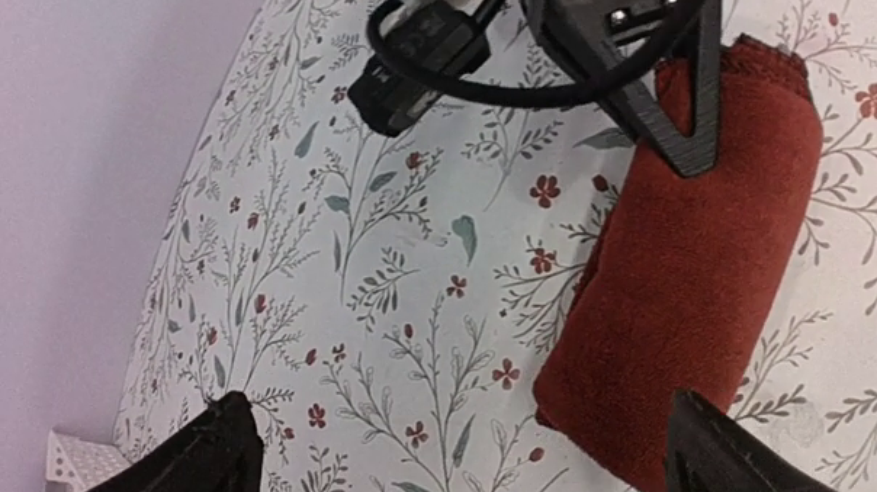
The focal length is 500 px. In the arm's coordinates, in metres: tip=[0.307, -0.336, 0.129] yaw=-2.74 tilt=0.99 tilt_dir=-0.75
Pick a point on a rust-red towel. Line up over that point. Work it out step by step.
Rust-red towel: at (691, 254)
Going straight down, the gripper lands at: (592, 404)
Offset right in the picture ≈ 0.042 m
Offset up in the picture ≈ 0.048 m
Picture right, in the arm's axes = (cos(yaw), sin(yaw)) = (cos(-2.74), sin(-2.74)) = (-0.920, -0.391)
Picture up, in the arm's axes = (-sin(yaw), cos(yaw)) = (0.391, -0.920)
Move = offset right × picture right + offset up × picture up = 0.042 × (-0.920, -0.391) + 0.048 × (0.391, -0.920) = (-0.020, -0.061) m
Target = tip + move = (0.307, -0.336) + (-0.020, -0.061) = (0.287, -0.397) m
Length of the move = √((-0.020)² + (-0.061)²) = 0.064 m
Lined up before the move (within 0.02 m)? 0.064 ≥ 0.02, so no
